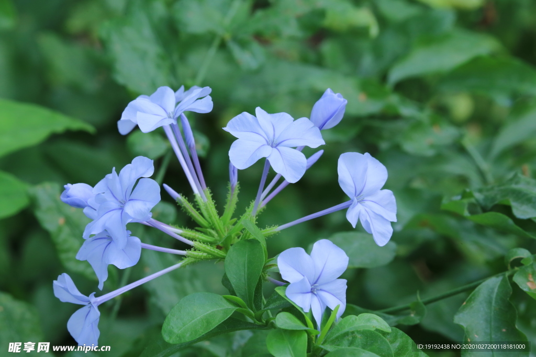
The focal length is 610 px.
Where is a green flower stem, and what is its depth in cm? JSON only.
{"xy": [445, 294], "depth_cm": 19.1}
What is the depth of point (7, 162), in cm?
30.7
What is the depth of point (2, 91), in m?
0.32
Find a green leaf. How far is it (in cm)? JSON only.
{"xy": [442, 54], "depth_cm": 29.0}
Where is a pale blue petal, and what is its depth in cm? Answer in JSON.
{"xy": [300, 135], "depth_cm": 15.9}
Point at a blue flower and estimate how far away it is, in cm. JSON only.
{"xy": [272, 141], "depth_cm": 15.9}
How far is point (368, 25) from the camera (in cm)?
30.7
